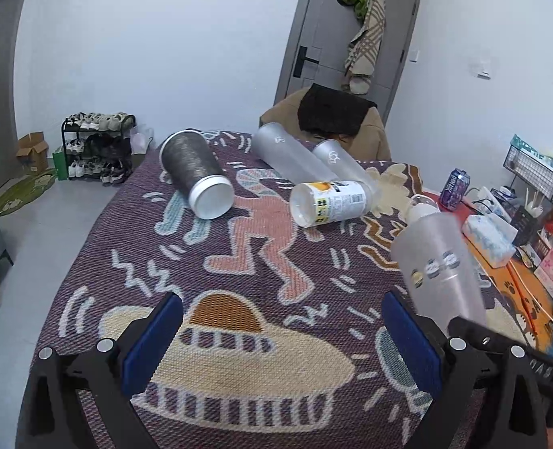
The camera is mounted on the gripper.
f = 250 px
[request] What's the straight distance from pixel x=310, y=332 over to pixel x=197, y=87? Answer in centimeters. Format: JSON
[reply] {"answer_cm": 176.0}
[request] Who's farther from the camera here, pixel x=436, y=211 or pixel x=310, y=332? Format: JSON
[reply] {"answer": "pixel x=436, y=211"}
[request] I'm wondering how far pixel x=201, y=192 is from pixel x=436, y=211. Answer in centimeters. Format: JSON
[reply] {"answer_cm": 38.5}
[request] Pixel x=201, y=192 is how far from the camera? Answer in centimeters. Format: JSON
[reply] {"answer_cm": 29.5}
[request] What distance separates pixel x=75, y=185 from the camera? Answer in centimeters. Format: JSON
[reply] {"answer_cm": 153.0}
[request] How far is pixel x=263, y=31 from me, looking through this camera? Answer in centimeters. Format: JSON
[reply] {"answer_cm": 128.8}
